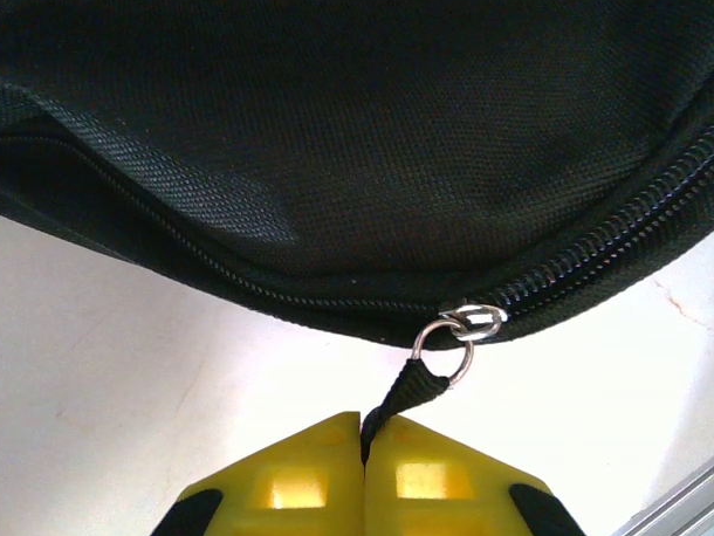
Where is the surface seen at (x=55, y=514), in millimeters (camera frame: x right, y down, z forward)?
(-132, 108, 199)

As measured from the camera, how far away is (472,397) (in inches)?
8.96

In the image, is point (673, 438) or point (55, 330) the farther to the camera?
point (673, 438)

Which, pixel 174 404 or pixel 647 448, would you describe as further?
pixel 647 448

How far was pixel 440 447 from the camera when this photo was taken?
75mm

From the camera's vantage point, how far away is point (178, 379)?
0.19 meters

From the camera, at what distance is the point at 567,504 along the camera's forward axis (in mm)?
266

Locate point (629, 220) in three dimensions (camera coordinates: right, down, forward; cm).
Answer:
(5.9, -1.0, 9.9)

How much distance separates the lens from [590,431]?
252 mm

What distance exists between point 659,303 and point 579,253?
17.6 centimetres

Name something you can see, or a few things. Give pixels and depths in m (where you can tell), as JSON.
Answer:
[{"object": "white table", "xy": [124, 373], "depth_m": 0.186}, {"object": "student bag", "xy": [335, 139]}, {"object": "black pull strap", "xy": [393, 397]}, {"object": "metal ring", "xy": [421, 337]}]

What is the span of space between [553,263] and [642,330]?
0.18 m

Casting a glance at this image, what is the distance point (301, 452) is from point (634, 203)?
0.09 m

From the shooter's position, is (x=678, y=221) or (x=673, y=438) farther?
(x=673, y=438)

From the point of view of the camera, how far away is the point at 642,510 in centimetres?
28.2

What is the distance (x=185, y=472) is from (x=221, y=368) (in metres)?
0.06

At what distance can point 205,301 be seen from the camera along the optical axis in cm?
18.4

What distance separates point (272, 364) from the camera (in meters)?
0.20
